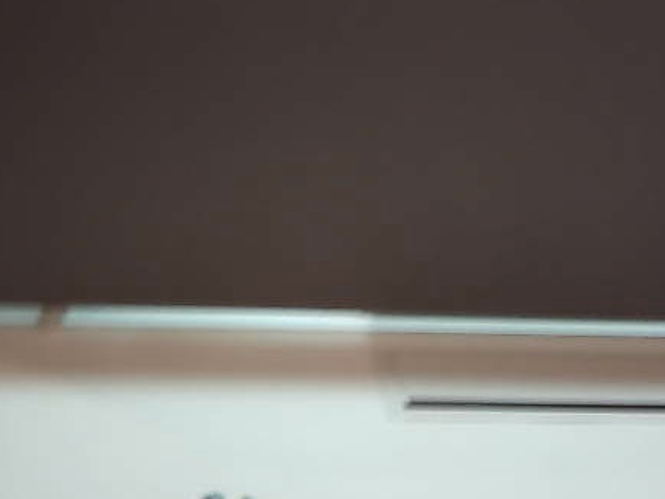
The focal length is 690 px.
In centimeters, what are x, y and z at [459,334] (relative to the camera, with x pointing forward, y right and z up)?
(69.4, 12.6, -8.5)

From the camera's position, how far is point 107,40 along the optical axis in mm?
545

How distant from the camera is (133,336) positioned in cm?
64.8

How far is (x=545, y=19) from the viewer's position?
565mm

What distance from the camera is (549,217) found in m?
0.64

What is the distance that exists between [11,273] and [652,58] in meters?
0.58

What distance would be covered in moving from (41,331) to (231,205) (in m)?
0.22

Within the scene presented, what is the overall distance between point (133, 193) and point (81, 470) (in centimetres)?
24.2

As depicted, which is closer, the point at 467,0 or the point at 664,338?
the point at 467,0

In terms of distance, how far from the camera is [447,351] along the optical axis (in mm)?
660

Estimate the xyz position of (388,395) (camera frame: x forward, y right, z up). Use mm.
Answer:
(578, 46, -122)

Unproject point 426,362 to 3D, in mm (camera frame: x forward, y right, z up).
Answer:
(638, 85, -103)

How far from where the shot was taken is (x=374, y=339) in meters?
0.67

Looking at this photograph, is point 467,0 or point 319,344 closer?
point 467,0

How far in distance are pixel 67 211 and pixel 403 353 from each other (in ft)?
1.08

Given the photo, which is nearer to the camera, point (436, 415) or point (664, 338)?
point (436, 415)

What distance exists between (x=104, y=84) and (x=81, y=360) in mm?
239

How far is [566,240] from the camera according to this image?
0.65 meters

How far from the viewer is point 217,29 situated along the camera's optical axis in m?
0.55

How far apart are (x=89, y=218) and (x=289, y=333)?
217 mm

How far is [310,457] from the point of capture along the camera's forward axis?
0.49 metres
